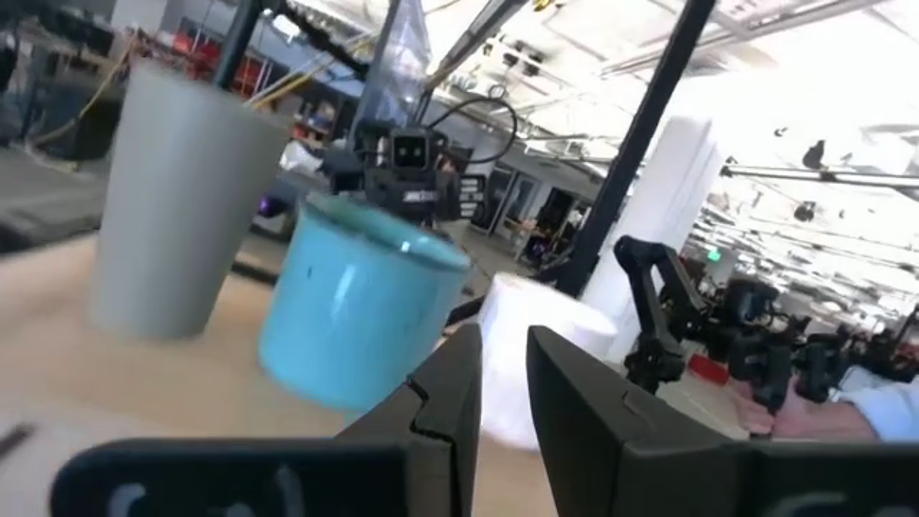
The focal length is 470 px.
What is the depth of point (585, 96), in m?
4.69
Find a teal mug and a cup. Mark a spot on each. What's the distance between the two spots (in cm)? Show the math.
Teal mug: at (366, 309), depth ≈ 24.1 cm
Cup: at (180, 201), depth ≈ 23.2 cm
Offset across the image ≈ 10.7 cm
Depth offset = 24.1 − 23.2 = 0.9 cm
Distance = √(offset across the image² + depth offset²) = √(10.7² + 0.9²) = 10.7 cm
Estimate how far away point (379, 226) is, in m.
0.30
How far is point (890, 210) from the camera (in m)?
3.91
